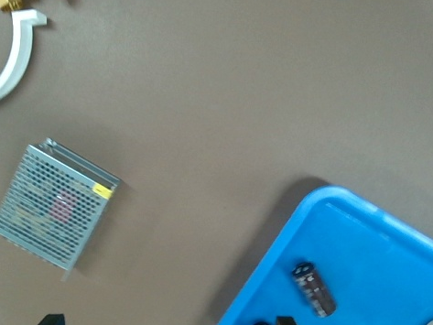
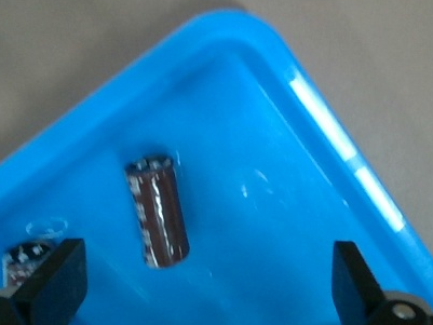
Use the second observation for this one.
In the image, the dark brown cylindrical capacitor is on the left.
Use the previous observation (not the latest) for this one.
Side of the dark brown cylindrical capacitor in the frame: right.
